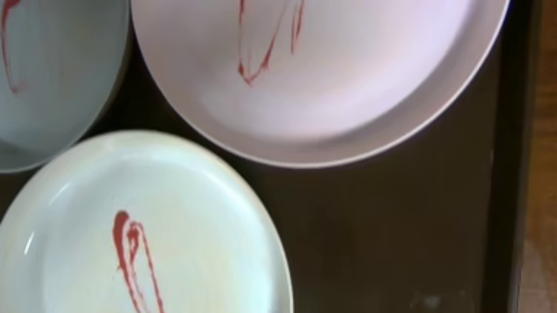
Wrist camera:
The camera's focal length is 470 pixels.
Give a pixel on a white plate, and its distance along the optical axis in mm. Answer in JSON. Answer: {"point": [156, 293], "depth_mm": 269}
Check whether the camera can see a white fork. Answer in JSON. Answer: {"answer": false}
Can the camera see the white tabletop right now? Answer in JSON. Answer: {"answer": false}
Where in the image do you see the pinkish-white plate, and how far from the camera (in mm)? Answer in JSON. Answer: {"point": [358, 46], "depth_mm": 247}
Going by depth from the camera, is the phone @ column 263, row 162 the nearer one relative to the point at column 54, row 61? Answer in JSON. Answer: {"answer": null}
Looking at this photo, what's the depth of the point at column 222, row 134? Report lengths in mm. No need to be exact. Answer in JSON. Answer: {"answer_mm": 249}
